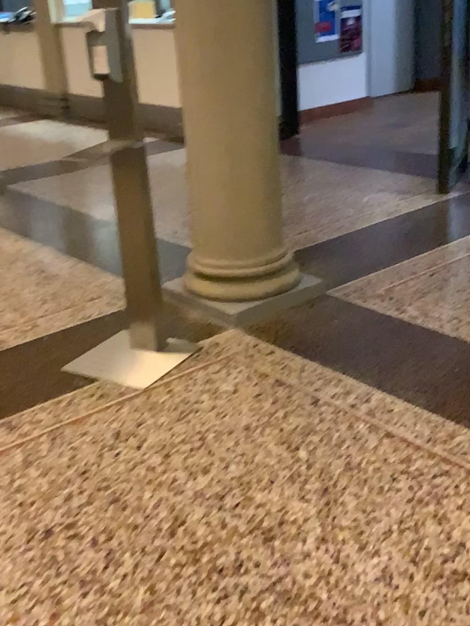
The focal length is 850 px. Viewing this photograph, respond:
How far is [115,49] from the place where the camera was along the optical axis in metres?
2.88

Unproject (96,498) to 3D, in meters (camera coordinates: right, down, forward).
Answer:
(-0.40, 0.53, 2.45)

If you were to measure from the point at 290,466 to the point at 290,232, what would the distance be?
213cm

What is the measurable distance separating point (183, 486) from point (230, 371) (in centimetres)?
74

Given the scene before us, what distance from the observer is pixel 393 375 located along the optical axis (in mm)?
3039

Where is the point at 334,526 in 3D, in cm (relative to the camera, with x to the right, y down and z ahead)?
(26, 56, 227)

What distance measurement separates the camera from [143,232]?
324cm

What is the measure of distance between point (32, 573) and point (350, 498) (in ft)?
2.83

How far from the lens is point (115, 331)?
3.46 metres

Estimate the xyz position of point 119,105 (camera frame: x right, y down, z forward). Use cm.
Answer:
(-41, -74, 296)

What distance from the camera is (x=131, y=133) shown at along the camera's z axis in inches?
119

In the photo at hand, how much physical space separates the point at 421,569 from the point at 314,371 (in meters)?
1.11

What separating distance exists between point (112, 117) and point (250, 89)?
0.61 meters

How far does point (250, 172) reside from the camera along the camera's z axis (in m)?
3.45

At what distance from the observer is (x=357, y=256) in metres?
4.16

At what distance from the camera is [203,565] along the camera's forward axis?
215cm

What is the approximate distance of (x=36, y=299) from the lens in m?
3.93
